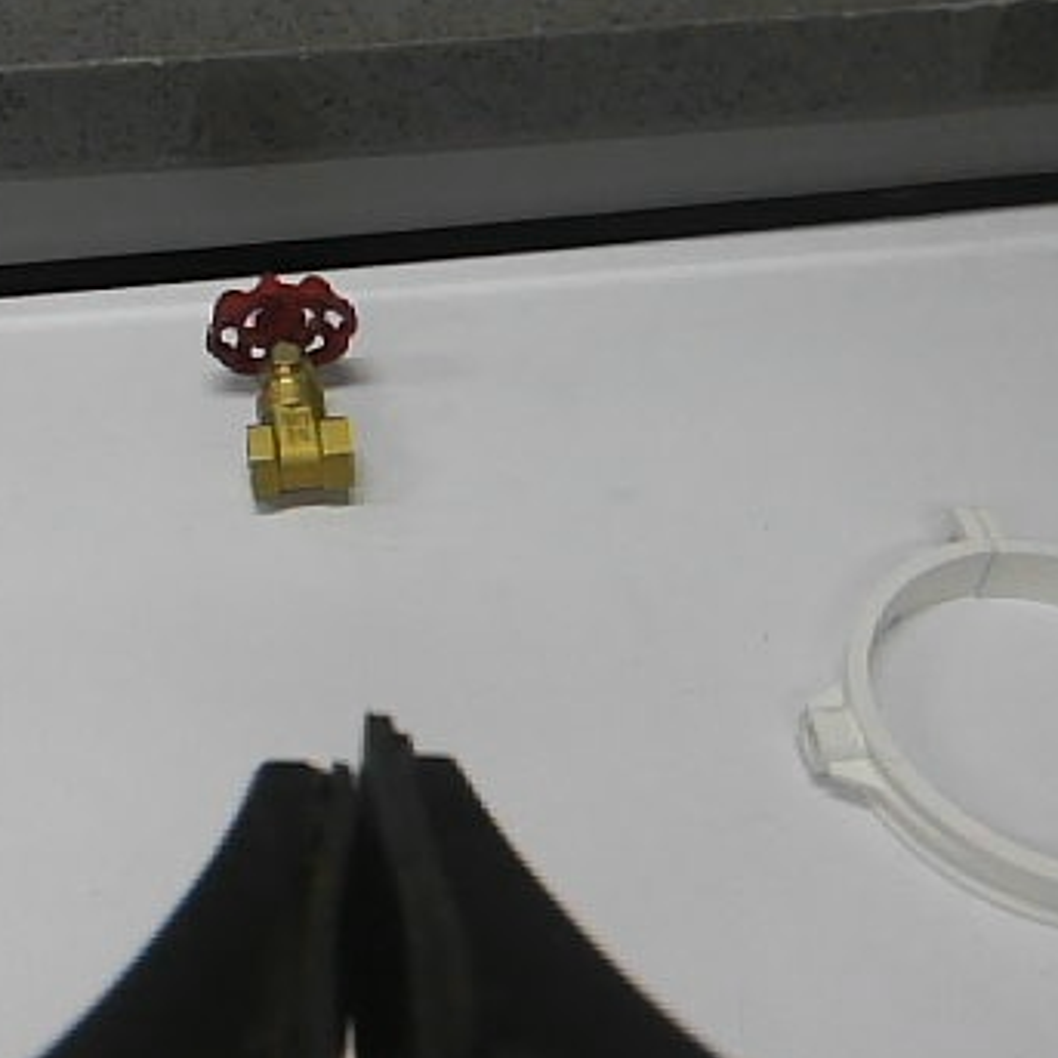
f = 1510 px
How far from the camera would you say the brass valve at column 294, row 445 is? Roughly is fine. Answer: ~0.49 meters
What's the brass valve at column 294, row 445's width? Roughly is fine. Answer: ~0.03 meters
